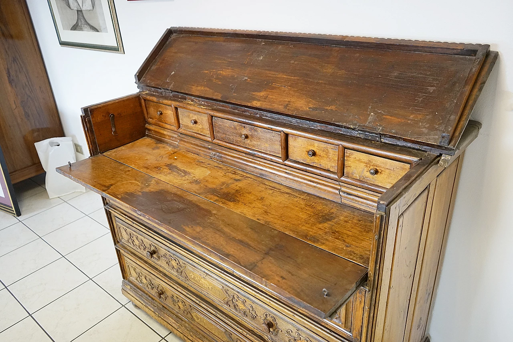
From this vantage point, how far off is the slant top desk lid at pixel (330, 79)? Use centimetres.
That's 179.4 cm.
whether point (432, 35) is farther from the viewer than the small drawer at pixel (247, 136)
No
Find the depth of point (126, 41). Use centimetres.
Roughly 274.5 cm.
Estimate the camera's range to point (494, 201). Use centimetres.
Around 175.7 cm.
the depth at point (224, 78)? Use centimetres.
Its depth is about 203.7 cm.
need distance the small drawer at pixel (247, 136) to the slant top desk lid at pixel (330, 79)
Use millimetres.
About 376 mm.
